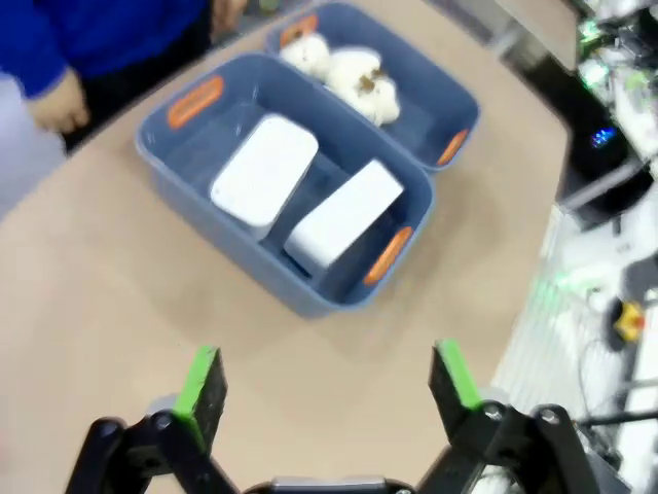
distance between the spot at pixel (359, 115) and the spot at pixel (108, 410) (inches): 16.1
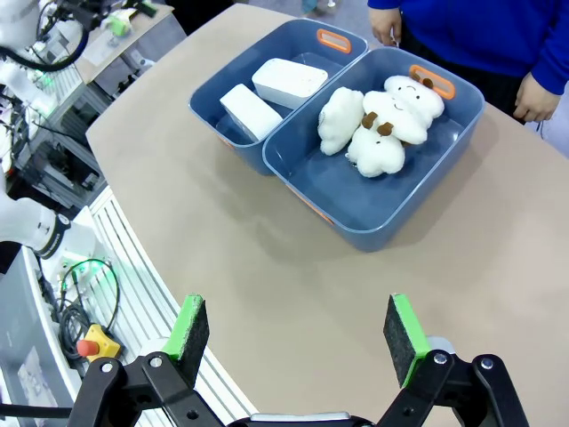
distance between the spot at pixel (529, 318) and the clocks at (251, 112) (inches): 19.3
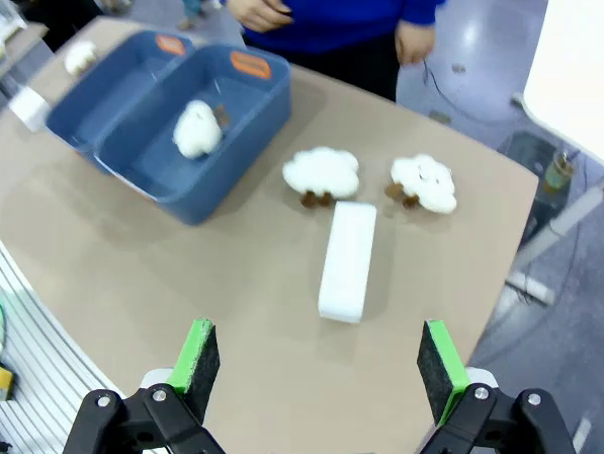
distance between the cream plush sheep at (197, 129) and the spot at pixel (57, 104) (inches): 12.7
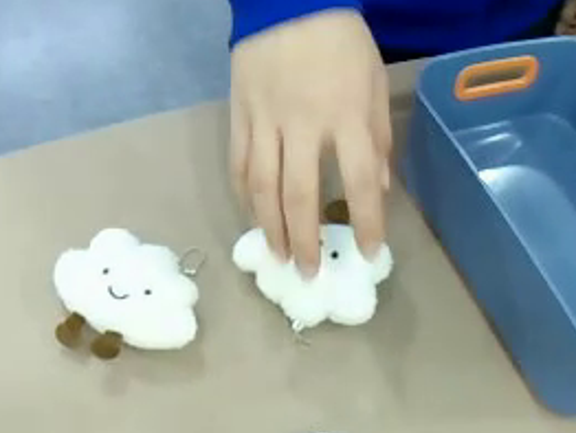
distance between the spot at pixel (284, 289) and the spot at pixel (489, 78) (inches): 9.9
